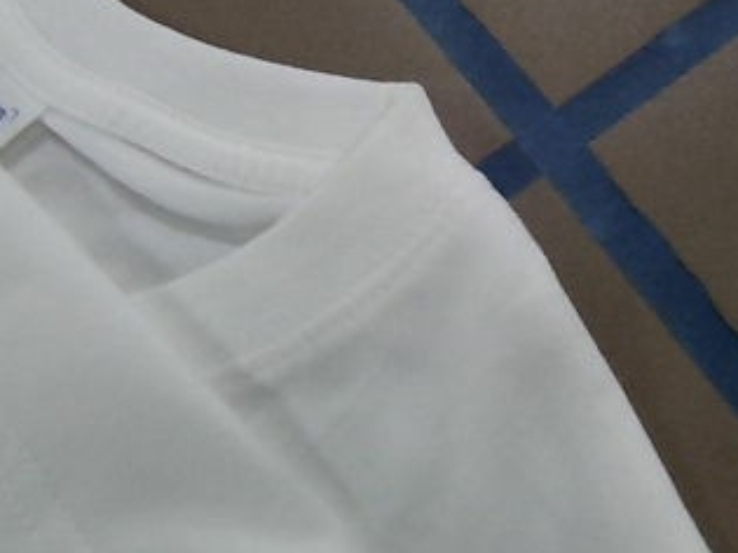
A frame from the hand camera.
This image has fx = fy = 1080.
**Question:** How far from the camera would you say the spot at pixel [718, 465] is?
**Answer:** 17.2 centimeters

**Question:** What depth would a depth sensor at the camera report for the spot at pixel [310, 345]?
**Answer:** 19.8 centimeters

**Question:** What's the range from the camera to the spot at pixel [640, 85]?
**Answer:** 19.7 centimeters

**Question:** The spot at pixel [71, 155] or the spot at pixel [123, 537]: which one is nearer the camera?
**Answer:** the spot at pixel [123, 537]

